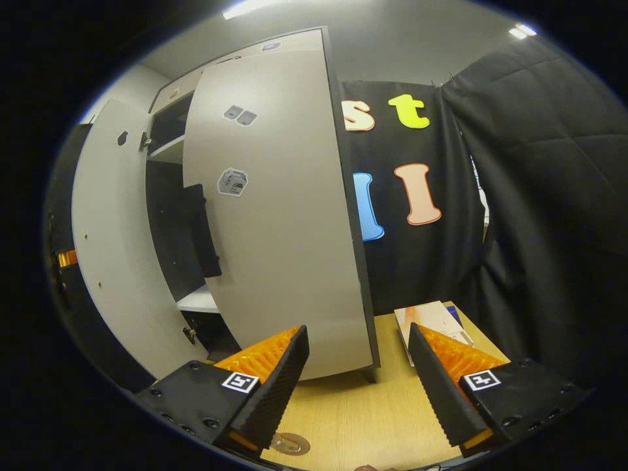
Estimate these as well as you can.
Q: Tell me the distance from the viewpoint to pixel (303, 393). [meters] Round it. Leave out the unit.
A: 0.47
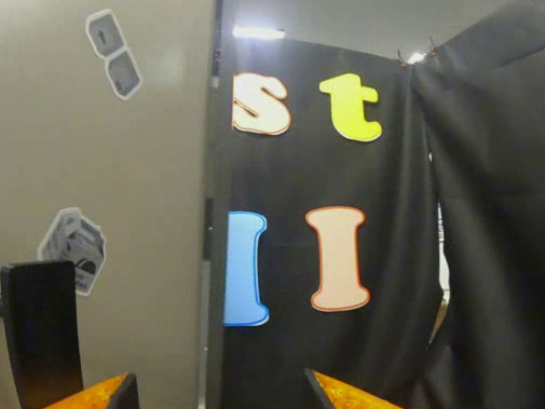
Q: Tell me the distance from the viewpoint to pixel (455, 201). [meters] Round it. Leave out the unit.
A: 0.88
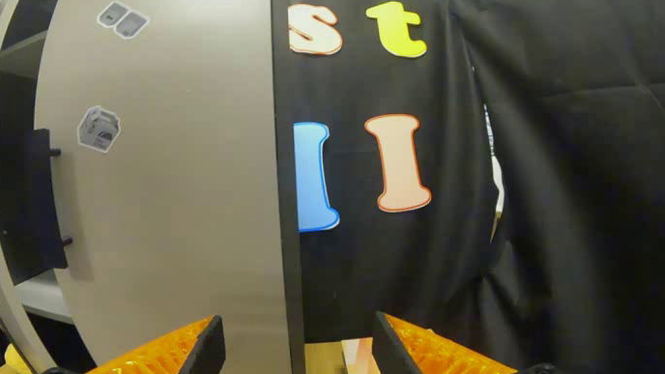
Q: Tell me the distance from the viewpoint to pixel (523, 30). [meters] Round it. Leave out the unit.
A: 0.65
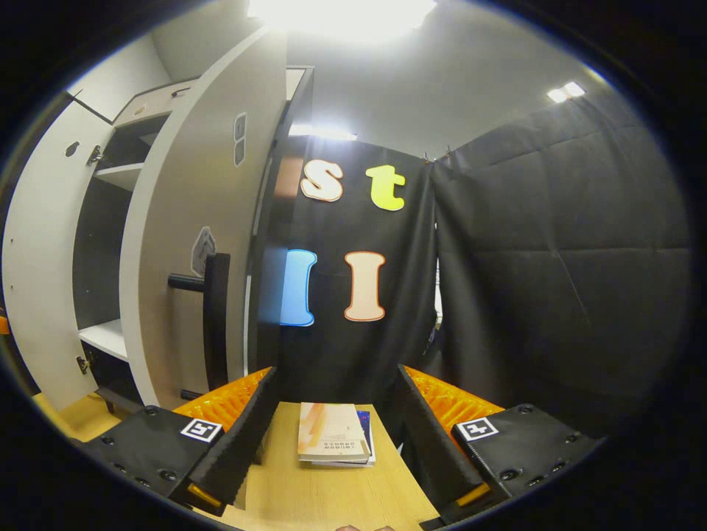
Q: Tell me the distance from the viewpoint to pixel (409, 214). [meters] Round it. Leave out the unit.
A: 1.09
